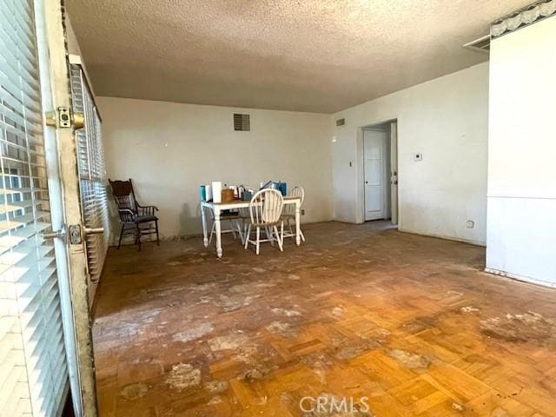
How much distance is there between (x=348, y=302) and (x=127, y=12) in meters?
2.96

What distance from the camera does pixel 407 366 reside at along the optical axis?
1505 mm

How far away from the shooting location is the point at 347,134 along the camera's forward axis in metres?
6.30

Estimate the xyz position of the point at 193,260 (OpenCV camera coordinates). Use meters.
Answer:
(-1.06, 0.64, 3.75)

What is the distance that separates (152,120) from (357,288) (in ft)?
14.4

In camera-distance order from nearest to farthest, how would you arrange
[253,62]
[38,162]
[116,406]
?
1. [38,162]
2. [116,406]
3. [253,62]

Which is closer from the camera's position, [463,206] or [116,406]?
[116,406]

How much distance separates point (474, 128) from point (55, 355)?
189 inches

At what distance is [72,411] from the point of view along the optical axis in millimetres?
1268

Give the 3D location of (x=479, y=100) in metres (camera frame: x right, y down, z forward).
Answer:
(2.64, -1.42, 3.95)

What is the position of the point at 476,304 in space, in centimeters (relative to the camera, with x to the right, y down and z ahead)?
(145, 70, 220)

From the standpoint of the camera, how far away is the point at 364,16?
265 centimetres

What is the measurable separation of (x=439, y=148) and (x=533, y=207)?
6.86 ft

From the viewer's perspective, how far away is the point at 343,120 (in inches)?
250

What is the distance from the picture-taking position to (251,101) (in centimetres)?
538

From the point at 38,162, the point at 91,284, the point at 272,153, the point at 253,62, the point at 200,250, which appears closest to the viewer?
the point at 38,162

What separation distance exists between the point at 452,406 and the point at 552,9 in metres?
3.06

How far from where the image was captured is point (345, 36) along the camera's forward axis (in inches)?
119

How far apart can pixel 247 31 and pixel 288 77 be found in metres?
1.43

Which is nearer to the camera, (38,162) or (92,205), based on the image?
(38,162)

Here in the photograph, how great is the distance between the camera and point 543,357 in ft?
5.07

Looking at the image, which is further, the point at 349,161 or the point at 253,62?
the point at 349,161

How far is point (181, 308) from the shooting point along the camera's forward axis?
229 centimetres
